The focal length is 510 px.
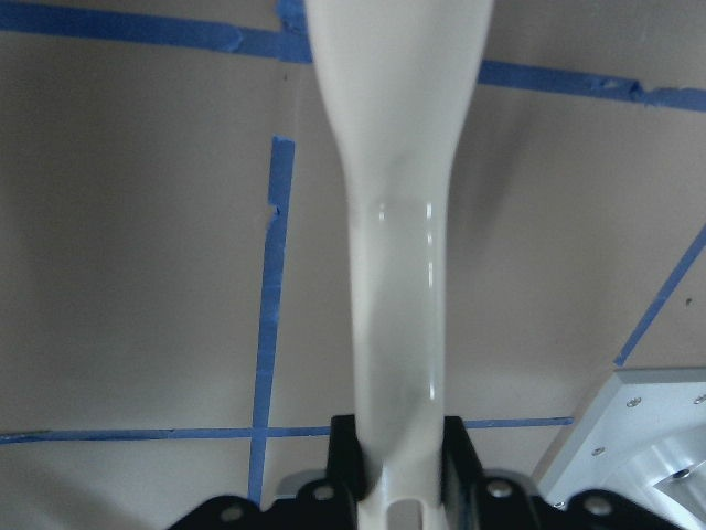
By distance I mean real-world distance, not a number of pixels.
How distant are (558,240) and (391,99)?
0.201m

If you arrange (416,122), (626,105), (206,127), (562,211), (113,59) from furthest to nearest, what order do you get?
(562,211) → (626,105) → (206,127) → (113,59) → (416,122)

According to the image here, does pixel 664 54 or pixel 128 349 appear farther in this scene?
pixel 128 349

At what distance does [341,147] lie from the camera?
11.8 cm

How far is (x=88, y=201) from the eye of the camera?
223 millimetres

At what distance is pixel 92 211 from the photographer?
0.226 metres

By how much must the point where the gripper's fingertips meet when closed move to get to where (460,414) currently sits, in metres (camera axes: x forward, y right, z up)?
(0.200, 0.061, -0.046)

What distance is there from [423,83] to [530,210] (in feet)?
0.572

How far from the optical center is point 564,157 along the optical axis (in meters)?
0.246

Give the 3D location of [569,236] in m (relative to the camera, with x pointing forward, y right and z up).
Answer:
(0.277, 0.116, 0.016)

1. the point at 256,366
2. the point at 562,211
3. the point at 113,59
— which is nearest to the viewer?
the point at 113,59

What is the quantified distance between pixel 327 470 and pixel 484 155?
167 mm

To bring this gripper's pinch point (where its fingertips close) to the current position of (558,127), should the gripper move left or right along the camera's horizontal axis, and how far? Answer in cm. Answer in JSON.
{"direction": "right", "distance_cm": 8.1}

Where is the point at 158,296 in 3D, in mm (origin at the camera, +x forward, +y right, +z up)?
(259, -100, -15)

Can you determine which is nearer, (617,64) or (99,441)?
(617,64)

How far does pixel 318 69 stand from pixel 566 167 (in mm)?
177

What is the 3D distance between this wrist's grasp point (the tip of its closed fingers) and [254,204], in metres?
0.129

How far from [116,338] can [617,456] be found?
387 mm

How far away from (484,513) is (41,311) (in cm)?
23.7

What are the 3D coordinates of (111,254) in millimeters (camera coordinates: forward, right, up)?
(240, -115, 6)

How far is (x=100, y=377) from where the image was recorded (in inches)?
11.24

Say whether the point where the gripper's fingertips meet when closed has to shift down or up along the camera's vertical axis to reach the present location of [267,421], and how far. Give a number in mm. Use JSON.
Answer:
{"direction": "down", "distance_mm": 42}

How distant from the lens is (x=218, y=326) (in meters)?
0.277

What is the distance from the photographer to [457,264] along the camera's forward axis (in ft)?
0.905

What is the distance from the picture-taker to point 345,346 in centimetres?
30.1

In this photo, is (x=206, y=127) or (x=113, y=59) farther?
(x=206, y=127)

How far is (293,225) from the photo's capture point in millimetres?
246
